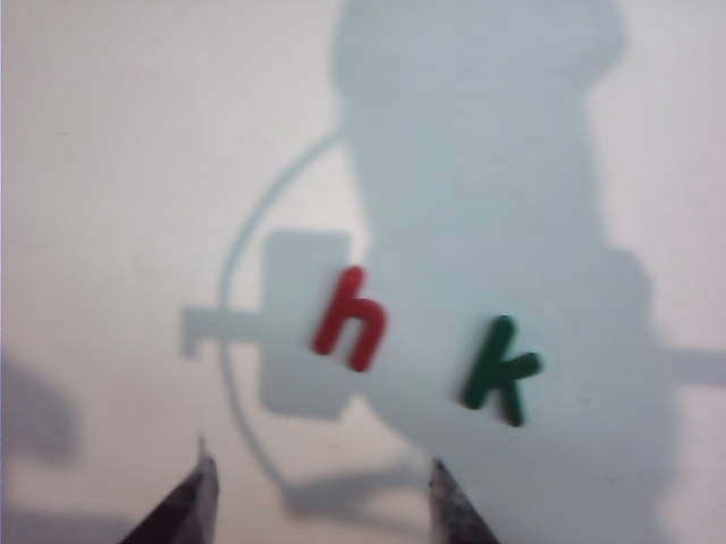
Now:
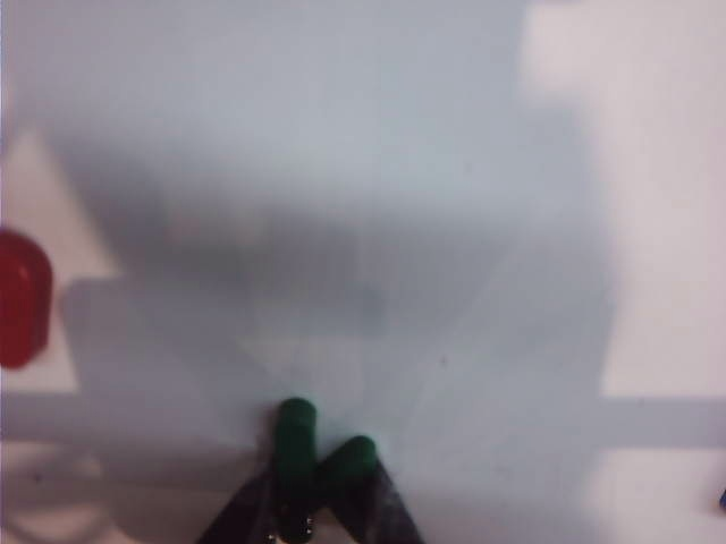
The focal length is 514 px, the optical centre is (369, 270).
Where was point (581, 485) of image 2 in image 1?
[667, 488]
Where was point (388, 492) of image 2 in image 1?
on the gripper
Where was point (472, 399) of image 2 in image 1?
[600, 417]
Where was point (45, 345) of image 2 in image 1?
[376, 354]
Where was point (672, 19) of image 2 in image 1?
[706, 230]
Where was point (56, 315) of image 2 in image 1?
[386, 339]
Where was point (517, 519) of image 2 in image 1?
[625, 509]
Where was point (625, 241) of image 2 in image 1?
[689, 333]
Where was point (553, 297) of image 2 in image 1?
[649, 360]
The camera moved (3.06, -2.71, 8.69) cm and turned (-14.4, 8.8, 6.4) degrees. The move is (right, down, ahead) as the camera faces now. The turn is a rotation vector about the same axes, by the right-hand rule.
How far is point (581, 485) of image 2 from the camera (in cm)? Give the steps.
Match in image 1: (667, 488)
Lens distortion: small
Corrected for the turn = (667, 488) rotated by (14.4, -8.8, -6.4) degrees = (568, 313)
Shift in y = 313 − 485 = -172 px
Pixels from centre = 313 − 270 = 43 px
Depth = (focal length × move down − pixels from centre × move ahead) / shift = (514 × (-2.71) − 43 × 8.69) / (-172) = (-1392.94 − 373.67) / (-172) = -1766.61 / (-172) = 10.3 cm
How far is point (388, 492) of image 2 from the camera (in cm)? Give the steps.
Match in image 1: it moves with the camera, so can't triangulate
Depth by eye ≈ 8.6 cm
